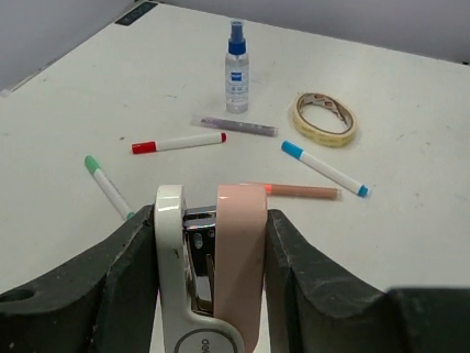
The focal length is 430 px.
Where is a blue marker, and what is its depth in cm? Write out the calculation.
Pixel: (336, 176)
Opposite edges: (283, 144), (367, 194)
Size in the image = sqrt((367 - 283)**2 + (194 - 144)**2) = 98 px
True size ~ 12.2 cm
Depth = focal length * true size / size in the image = 430 * 12.2 / 98 = 53.5 cm
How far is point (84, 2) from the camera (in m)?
0.80
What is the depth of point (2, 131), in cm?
59.0
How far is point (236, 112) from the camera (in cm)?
61.3
